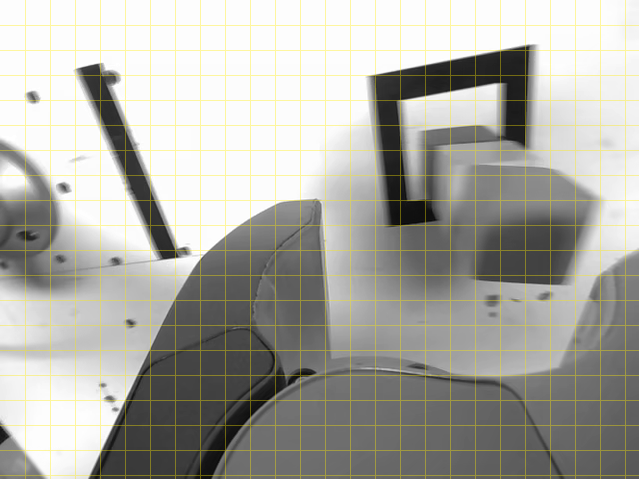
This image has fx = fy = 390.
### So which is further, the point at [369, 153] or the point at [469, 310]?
point at [469, 310]

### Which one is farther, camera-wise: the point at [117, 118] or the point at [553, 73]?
point at [117, 118]

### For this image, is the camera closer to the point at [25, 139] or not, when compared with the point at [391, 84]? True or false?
false

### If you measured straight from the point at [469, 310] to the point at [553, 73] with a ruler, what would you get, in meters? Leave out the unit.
0.181

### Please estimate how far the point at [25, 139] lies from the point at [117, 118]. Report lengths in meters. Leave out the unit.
0.078

